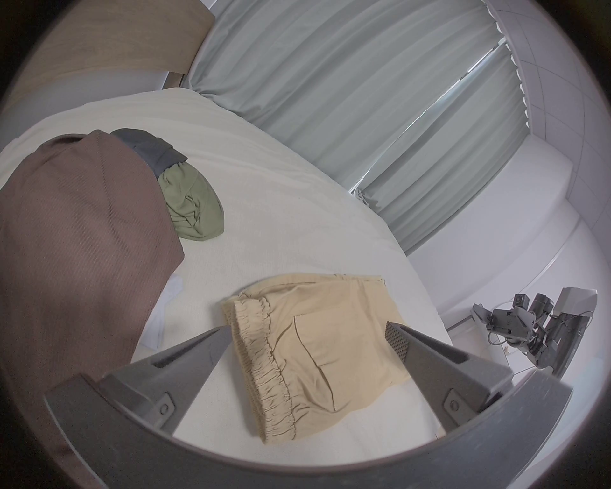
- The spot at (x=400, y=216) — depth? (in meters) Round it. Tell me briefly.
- From where the picture was taken, the spot at (x=400, y=216) is about 1.61 m away.
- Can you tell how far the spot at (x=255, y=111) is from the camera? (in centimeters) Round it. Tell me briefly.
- In camera coordinates, the spot at (x=255, y=111) has a depth of 81 cm.
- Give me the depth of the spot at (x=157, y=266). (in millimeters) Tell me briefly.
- The camera is separated from the spot at (x=157, y=266) by 134 mm.
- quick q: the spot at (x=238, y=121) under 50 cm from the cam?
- nope
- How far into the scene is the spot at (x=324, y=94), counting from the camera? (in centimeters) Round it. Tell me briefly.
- Measured from the camera, the spot at (x=324, y=94) is 80 cm away.
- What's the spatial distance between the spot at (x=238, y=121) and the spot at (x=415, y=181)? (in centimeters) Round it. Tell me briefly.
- Straight-line distance, the spot at (x=238, y=121) to the spot at (x=415, y=181): 149 cm.
